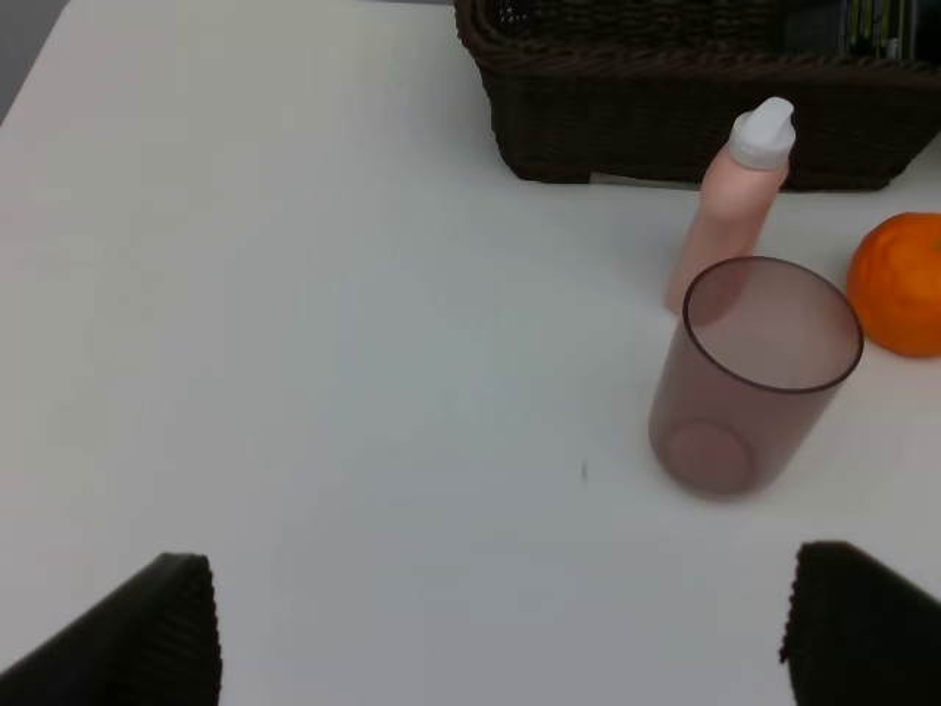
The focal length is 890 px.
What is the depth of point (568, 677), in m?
0.361
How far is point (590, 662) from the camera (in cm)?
36.5
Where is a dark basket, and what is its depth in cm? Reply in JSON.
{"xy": [691, 103], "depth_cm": 46.4}
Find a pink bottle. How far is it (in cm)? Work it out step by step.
Location: (735, 206)
Endpoints: (700, 192), (765, 221)
Size in the image = sqrt((765 - 700)^2 + (221 - 192)^2) = 71 px
Actual size: about 3.4 cm
Depth = focal length * actual size / size in the image = 890 * 3.4 / 71 = 42.6 cm
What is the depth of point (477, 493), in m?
0.407
